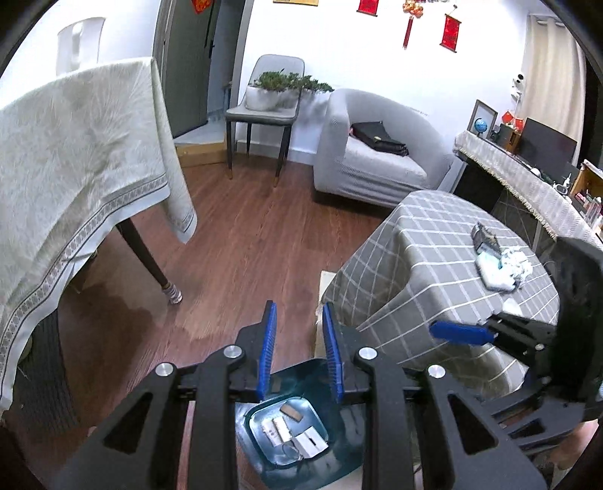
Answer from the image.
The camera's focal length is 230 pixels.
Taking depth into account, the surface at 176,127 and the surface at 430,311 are 257 cm apart.
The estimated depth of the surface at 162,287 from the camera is 64 cm.
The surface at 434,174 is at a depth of 105 cm.
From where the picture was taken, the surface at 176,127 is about 190 cm away.
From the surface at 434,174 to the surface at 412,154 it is 26 cm.
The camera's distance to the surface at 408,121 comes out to 124 cm.
